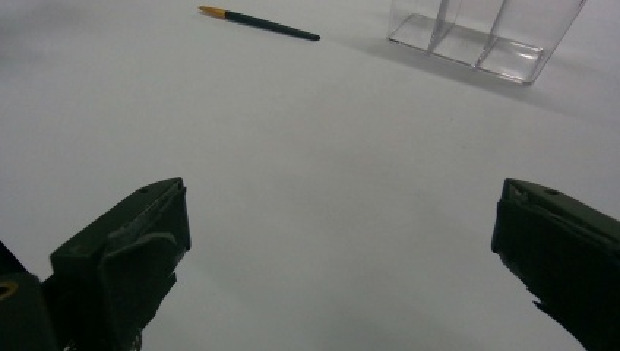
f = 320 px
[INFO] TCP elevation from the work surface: 72 mm.
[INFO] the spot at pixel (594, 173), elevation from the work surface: 0 mm.
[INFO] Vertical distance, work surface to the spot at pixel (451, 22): 27 mm.
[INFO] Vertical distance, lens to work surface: 167 mm.
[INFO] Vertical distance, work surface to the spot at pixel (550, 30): 42 mm.
